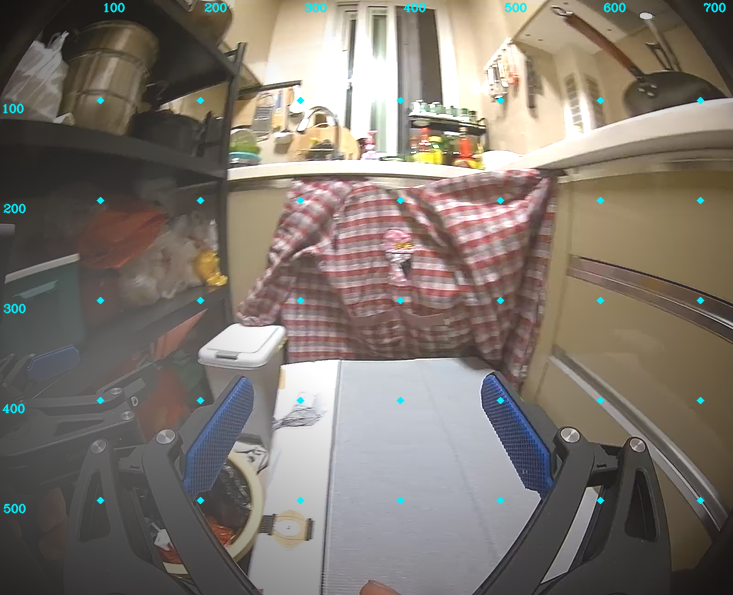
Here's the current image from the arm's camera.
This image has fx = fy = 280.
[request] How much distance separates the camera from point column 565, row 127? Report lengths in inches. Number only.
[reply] 29.7
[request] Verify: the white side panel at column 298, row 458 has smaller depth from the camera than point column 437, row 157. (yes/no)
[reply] Yes.
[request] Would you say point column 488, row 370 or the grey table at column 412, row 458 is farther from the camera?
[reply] point column 488, row 370
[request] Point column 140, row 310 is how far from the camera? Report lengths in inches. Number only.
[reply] 20.3
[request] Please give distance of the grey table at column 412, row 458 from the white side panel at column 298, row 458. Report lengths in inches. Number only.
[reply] 6.9
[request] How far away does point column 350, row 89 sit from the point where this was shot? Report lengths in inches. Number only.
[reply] 49.2
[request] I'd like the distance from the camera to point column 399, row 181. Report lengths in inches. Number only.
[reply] 29.9
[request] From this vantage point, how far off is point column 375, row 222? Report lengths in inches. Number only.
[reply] 30.4
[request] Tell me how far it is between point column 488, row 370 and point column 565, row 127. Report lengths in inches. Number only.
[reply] 39.5
